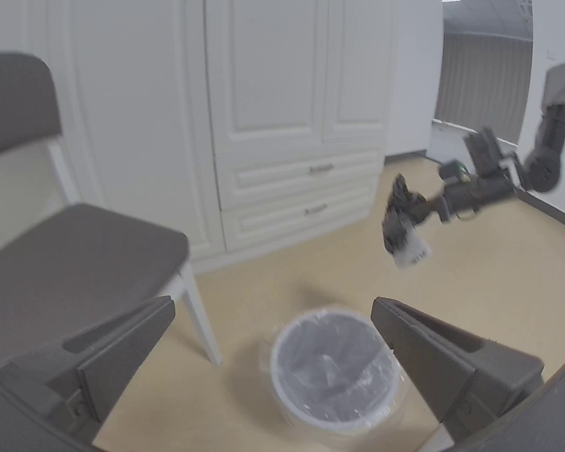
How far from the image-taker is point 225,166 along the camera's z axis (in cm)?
62.7

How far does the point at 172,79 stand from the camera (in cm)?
42.6

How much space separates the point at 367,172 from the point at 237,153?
2.072ft

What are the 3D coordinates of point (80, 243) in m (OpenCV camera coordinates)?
(-0.324, 0.041, 0.273)

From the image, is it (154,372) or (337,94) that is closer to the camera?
(154,372)

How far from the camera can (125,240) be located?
29.1 centimetres

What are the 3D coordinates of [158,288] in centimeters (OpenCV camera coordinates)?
(-15.5, 8.3, 25.1)

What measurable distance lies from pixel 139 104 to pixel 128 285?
450mm

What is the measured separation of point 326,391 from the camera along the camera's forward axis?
0.422 meters

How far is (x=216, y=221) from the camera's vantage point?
72.0cm

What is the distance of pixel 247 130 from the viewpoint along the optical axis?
601mm

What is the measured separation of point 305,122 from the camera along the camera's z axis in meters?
0.679

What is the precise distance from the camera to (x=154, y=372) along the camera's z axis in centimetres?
49.9

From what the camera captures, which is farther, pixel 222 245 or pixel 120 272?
pixel 222 245

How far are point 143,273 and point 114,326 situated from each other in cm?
22.3

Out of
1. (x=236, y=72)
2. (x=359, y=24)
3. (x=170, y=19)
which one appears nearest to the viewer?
(x=170, y=19)

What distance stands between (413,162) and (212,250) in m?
2.177

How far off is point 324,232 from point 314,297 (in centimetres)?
37.1

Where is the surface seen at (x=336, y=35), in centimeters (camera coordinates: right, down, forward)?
(19.0, -62.1, 54.9)

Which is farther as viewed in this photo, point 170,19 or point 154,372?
point 154,372

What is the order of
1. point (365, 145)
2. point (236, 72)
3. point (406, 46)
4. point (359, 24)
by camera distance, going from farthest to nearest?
point (406, 46) → point (365, 145) → point (359, 24) → point (236, 72)

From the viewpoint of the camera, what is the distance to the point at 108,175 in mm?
472

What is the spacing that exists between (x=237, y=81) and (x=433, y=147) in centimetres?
316.7
